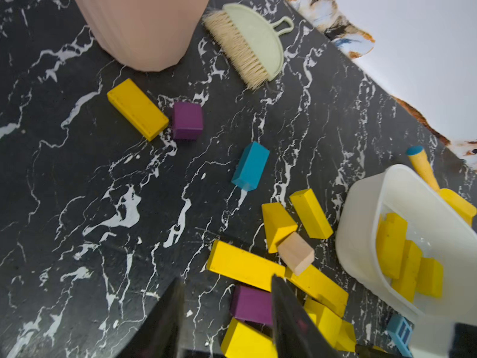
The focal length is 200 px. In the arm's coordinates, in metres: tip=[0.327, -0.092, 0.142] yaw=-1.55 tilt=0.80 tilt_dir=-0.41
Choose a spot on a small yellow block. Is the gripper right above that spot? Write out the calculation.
Small yellow block: pixel (126, 97)
Where the gripper would land: (180, 255)
Gap right in the picture ~ -0.066 m
Gap up in the picture ~ 0.150 m
Picture right, in the arm's axes = (cos(yaw), sin(yaw)) = (cos(-1.55), sin(-1.55)) = (0.021, -1.000)
Picture up, in the arm's axes = (-sin(yaw), cos(yaw)) = (1.000, 0.021)
Move = gap right * picture right + gap up * picture up = -0.066 * (0.021, -1.000) + 0.150 * (1.000, 0.021) = (0.149, 0.069) m
Target = tip + move = (0.327, -0.092) + (0.149, 0.069) = (0.476, -0.023) m
Length of the move = sqrt(0.149**2 + 0.069**2) = 0.164 m
Lined up (within 0.02 m)? 0.164 >= 0.02, so no
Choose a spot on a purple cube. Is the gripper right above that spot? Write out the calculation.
Purple cube: pixel (188, 116)
Where the gripper would land: (180, 255)
Gap right in the picture ~ -0.004 m
Gap up in the picture ~ 0.135 m
Picture right, in the arm's axes = (cos(yaw), sin(yaw)) = (cos(-1.55), sin(-1.55)) = (0.021, -1.000)
Picture up, in the arm's axes = (-sin(yaw), cos(yaw)) = (1.000, 0.021)
Move = gap right * picture right + gap up * picture up = -0.004 * (0.021, -1.000) + 0.135 * (1.000, 0.021) = (0.135, 0.007) m
Target = tip + move = (0.327, -0.092) + (0.135, 0.007) = (0.462, -0.085) m
Length of the move = sqrt(0.135**2 + 0.007**2) = 0.135 m
Lined up (within 0.02 m)? 0.135 >= 0.02, so no
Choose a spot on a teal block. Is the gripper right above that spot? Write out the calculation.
Teal block: pixel (248, 173)
Where the gripper would land: (180, 255)
Gap right in the picture ~ 0.068 m
Gap up in the picture ~ 0.083 m
Picture right, in the arm's axes = (cos(yaw), sin(yaw)) = (cos(-1.55), sin(-1.55)) = (0.021, -1.000)
Picture up, in the arm's axes = (-sin(yaw), cos(yaw)) = (1.000, 0.021)
Move = gap right * picture right + gap up * picture up = 0.068 * (0.021, -1.000) + 0.083 * (1.000, 0.021) = (0.084, -0.066) m
Target = tip + move = (0.327, -0.092) + (0.084, -0.066) = (0.411, -0.158) m
Length of the move = sqrt(0.084**2 + (-0.066)**2) = 0.107 m
Lined up (within 0.02 m)? 0.107 >= 0.02, so no
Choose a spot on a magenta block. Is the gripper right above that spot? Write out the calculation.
Magenta block: pixel (252, 301)
Where the gripper would land: (180, 255)
Gap right in the picture ~ 0.076 m
Gap up in the picture ~ -0.046 m
Picture right, in the arm's axes = (cos(yaw), sin(yaw)) = (cos(-1.55), sin(-1.55)) = (0.021, -1.000)
Picture up, in the arm's axes = (-sin(yaw), cos(yaw)) = (1.000, 0.021)
Move = gap right * picture right + gap up * picture up = 0.076 * (0.021, -1.000) + (-0.046) * (1.000, 0.021) = (-0.044, -0.077) m
Target = tip + move = (0.327, -0.092) + (-0.044, -0.077) = (0.283, -0.169) m
Length of the move = sqrt((-0.044)**2 + (-0.077)**2) = 0.089 m
Lined up (within 0.02 m)? 0.089 >= 0.02, so no
